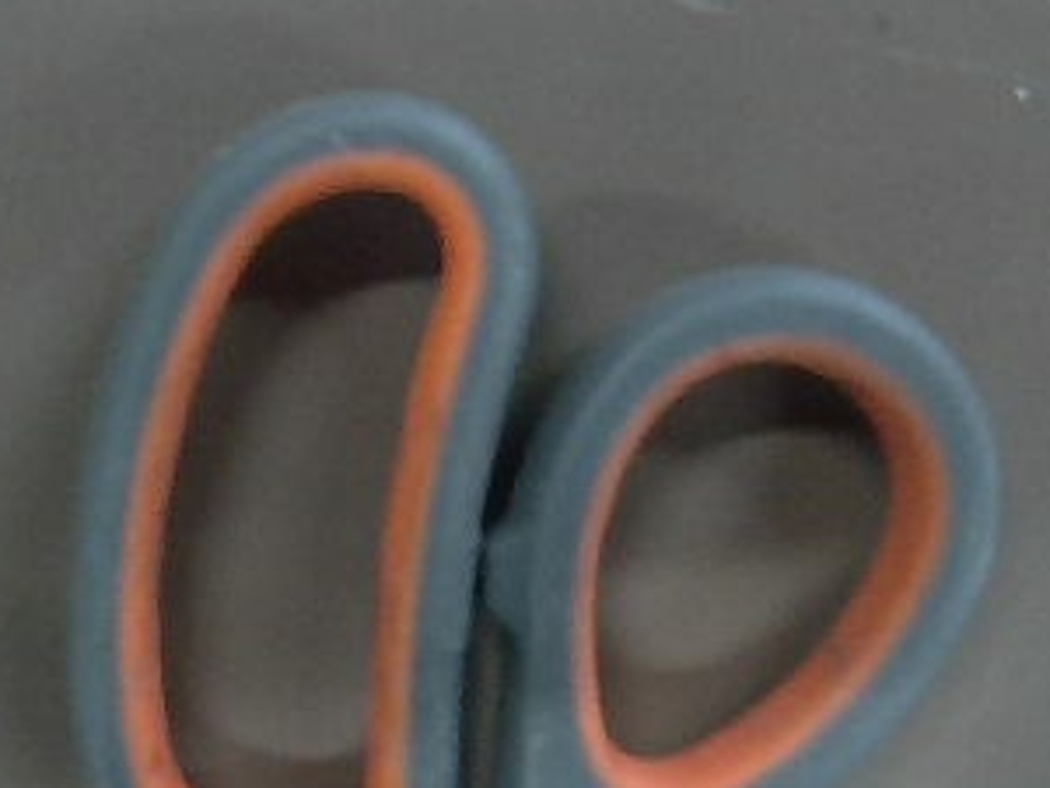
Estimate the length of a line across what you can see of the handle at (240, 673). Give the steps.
Physical span: about 3.5 cm
Edges: (75, 658), (461, 694)
Span in the image = sqrt((461 - 75)^2 + (694 - 658)^2) = 388 px
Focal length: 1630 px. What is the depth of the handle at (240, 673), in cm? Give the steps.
Depth = focal length * physical span / span in the image = 1630 * 3.5 / 388 = 14.7 cm
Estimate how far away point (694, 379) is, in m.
0.144
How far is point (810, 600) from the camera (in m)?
0.150
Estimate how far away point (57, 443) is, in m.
0.144
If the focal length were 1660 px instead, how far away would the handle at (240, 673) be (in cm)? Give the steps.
Depth = focal length * physical span / span in the image = 1660 * 3.5 / 388 = 15.0 cm
